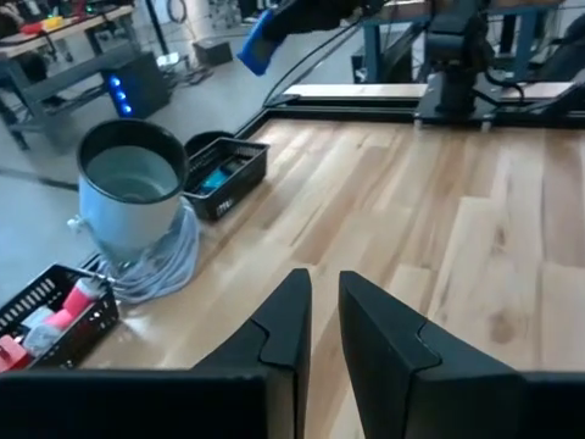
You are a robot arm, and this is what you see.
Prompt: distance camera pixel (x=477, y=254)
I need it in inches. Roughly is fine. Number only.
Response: 18

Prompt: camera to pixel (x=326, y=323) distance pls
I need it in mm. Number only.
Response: 408

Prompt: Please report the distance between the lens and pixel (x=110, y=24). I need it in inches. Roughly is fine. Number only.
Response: 137

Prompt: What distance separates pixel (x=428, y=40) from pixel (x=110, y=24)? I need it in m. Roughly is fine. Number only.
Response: 3.69

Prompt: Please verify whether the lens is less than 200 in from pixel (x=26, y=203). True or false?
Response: true

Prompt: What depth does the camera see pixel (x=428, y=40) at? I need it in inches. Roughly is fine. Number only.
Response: 24

